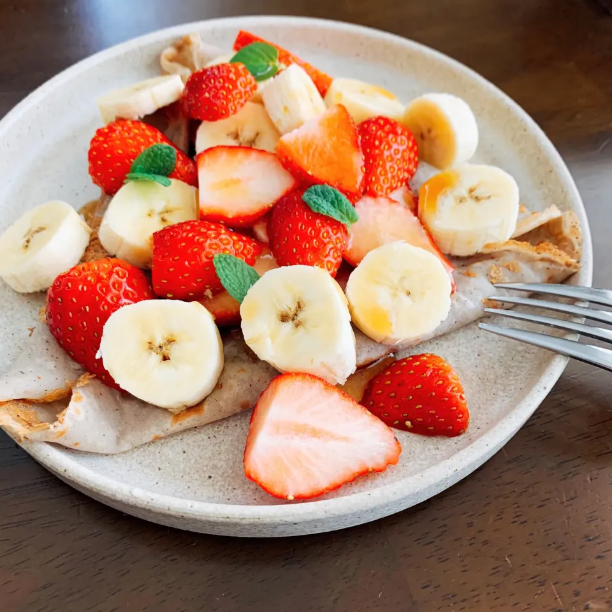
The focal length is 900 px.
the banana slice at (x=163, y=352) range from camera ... 9.0 inches
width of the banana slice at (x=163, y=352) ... 1.3 inches
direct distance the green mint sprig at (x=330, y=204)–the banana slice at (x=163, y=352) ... 2.4 inches
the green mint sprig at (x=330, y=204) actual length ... 0.7 inches
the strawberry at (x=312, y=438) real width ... 1.2 inches
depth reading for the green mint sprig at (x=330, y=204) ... 9.8 inches
